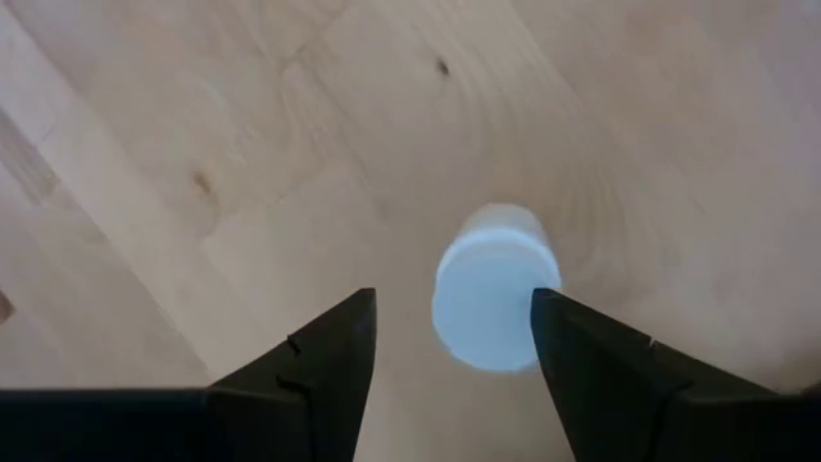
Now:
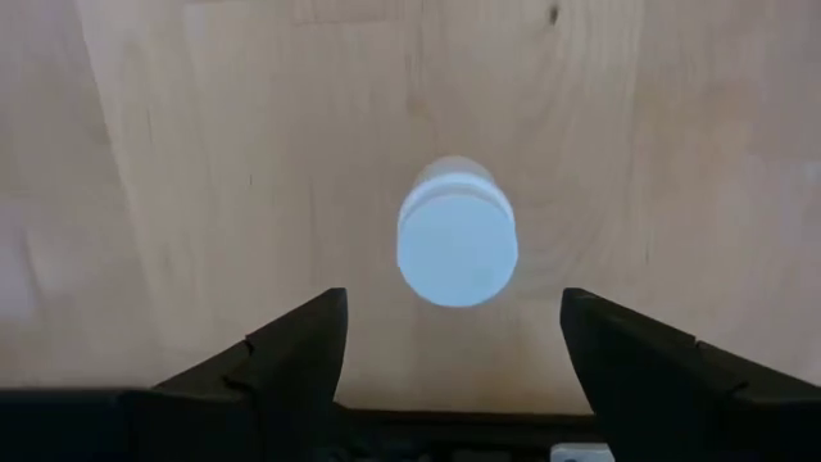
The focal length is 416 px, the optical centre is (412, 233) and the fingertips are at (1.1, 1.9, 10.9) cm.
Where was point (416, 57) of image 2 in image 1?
[364, 176]
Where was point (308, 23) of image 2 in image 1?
[278, 201]
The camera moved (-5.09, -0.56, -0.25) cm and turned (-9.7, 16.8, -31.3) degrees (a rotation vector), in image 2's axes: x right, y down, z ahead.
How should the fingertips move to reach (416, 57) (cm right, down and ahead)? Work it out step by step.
Same point in image 1: (364, 176)
Lens distortion: small
With the camera's turn undone = (364, 176) rotated by (9.7, -16.8, 31.3) degrees = (296, 44)
Shift in x = 296 - 416 = -120 px
Pixels from centre = 296 - 412 = -116 px
Depth = (focal length * move right - pixels from centre * move ahead) / shift = (416 * (-5.09) - (-116) * (-0.25)) / (-120) = (-2117.44 - 29) / (-120) = -2146.44 / (-120) = 17.9 cm
Right of the camera = (x - centre x) * depth / focal length = (416 - 412) * 17.9 / 416 = 0.2 cm
Down from the camera = (y - centre y) * depth / focal length = (57 - 233) * 17.9 / 416 = -7.6 cm
From the fingertips = (right, down, depth) - fingertips = (0.2, -7.6, 17.9) - (1.1, 1.9, 10.9) = (-0.9, -9.5, 7.0) cm
Would the fingertips close on that exact spot? no
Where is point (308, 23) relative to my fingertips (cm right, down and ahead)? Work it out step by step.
Same point in image 1: (278, 201)
Lens distortion: small
With the camera's turn undone = (278, 201) rotated by (9.7, -16.8, 31.3) degrees = (188, 6)
Shift in x = 188 - 308 = -120 px
Pixels from centre = 188 - 412 = -224 px
Depth = (focal length * move right - pixels from centre * move ahead) / shift = (416 * (-5.09) - (-224) * (-0.25)) / (-120) = (-2117.44 - 56) / (-120) = -2173.44 / (-120) = 18.1 cm
Right of the camera = (x - centre x) * depth / focal length = (308 - 412) * 18.1 / 416 = -4.5 cm
Down from the camera = (y - centre y) * depth / focal length = (23 - 233) * 18.1 / 416 = -9.1 cm
From the fingertips = (right, down, depth) - fingertips = (-4.5, -9.1, 18.1) - (1.1, 1.9, 10.9) = (-5.6, -11.0, 7.2) cm
Would the fingertips close on that exact spot? no
